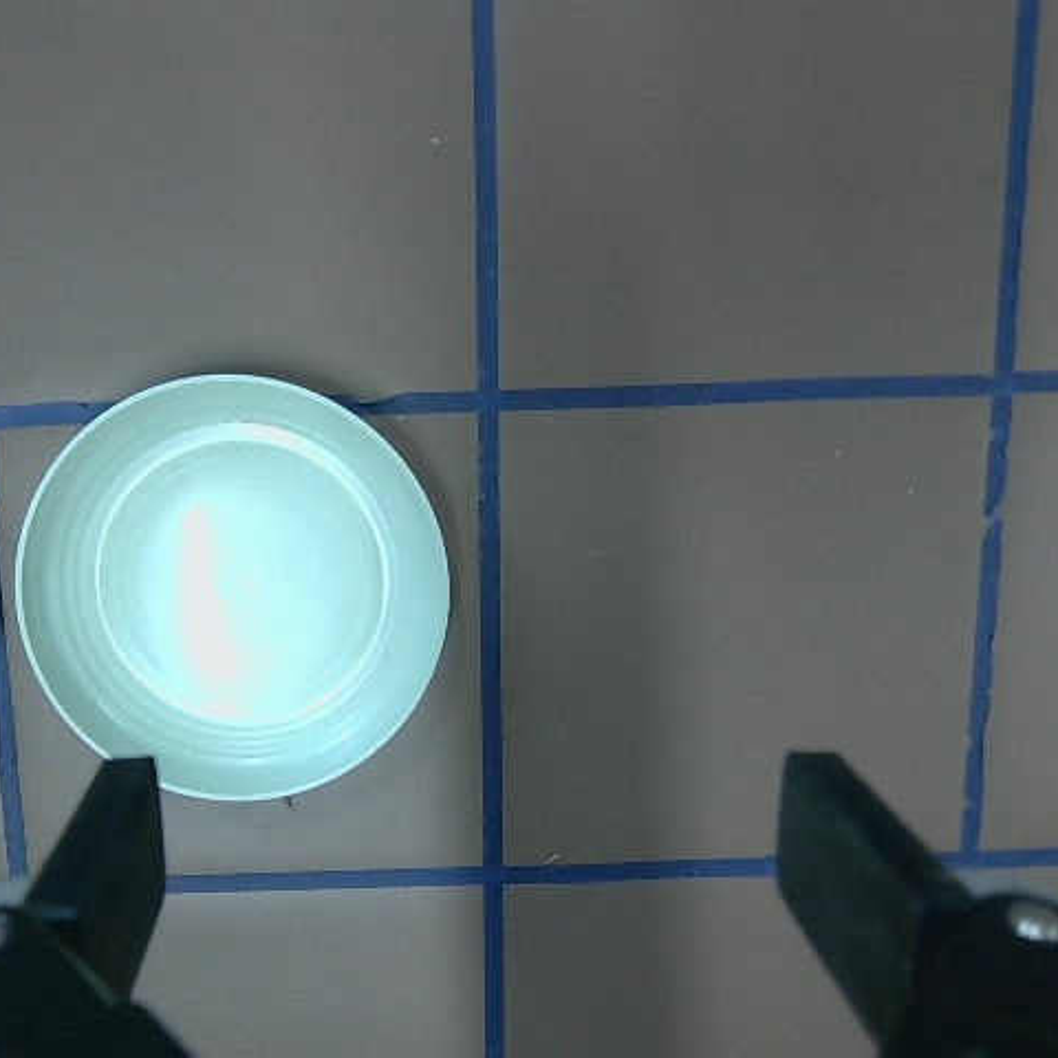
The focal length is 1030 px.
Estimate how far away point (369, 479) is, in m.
0.47
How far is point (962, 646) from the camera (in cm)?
49.8
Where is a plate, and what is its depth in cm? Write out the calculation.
Pixel: (232, 574)
Edge pixels: (38, 488), (426, 682)
Size in the image = sqrt((426 - 38)^2 + (682 - 488)^2) = 434 px
True size: about 19.6 cm
Depth = focal length * true size / size in the image = 1030 * 19.6 / 434 = 46.5 cm
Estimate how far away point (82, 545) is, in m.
0.48
